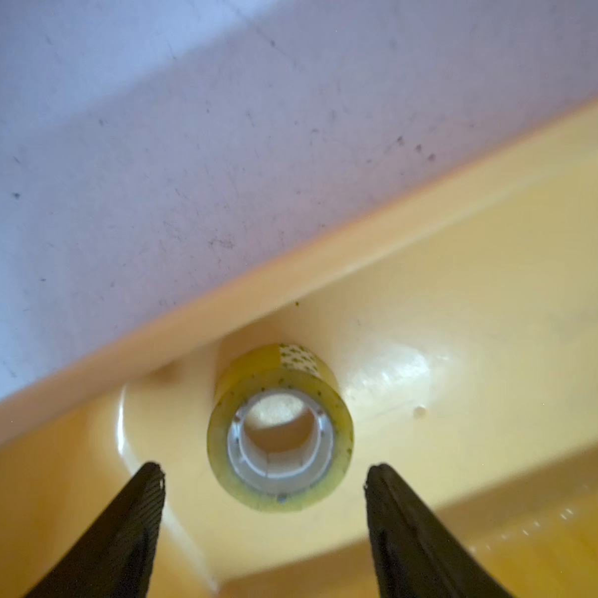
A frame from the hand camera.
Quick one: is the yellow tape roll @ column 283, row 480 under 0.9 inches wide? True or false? false
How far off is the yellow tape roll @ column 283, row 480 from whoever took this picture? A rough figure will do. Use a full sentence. In camera coordinates, the yellow tape roll @ column 283, row 480 has a depth of 5 inches.
